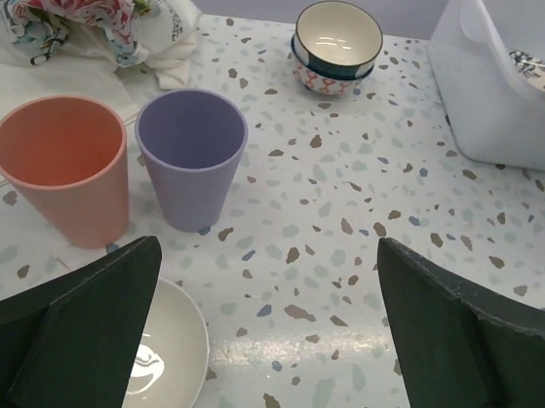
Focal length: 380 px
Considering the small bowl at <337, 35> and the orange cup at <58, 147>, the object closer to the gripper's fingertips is the orange cup.
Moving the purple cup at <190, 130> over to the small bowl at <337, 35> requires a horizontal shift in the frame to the right.
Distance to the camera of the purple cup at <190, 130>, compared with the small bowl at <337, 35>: closer.
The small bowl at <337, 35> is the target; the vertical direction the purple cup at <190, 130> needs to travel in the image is up.
